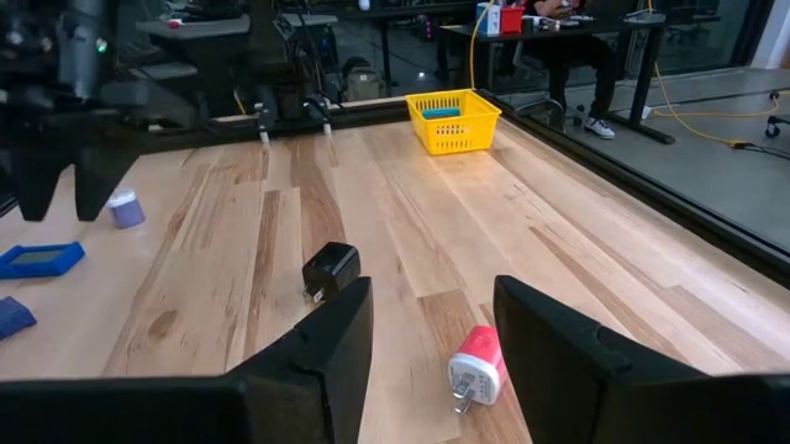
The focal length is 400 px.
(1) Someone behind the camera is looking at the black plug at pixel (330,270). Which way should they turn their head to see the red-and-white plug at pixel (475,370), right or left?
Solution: right
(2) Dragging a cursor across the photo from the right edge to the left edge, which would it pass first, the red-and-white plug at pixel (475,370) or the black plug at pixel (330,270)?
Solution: the red-and-white plug
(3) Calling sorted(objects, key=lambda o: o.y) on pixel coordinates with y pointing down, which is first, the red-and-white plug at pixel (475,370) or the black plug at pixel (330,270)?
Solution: the black plug
